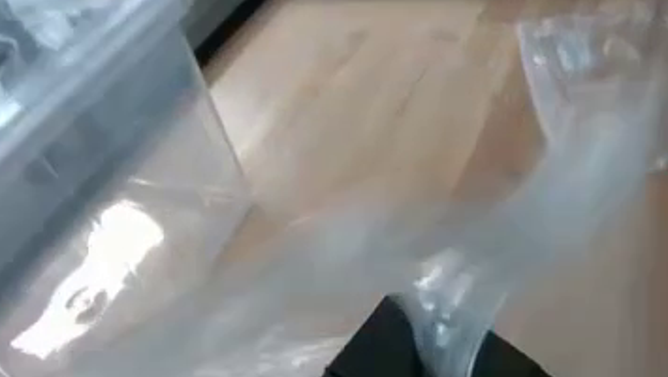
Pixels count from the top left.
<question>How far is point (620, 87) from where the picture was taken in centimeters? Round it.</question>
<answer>37</answer>
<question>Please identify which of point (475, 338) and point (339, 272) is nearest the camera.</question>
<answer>point (475, 338)</answer>
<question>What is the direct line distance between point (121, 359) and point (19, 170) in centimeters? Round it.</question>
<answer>12</answer>
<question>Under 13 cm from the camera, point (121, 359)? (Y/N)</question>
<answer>N</answer>
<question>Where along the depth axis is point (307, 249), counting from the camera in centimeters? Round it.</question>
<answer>36</answer>
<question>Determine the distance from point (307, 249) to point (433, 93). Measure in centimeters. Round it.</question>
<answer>15</answer>
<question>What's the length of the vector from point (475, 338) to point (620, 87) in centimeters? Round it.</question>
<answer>33</answer>
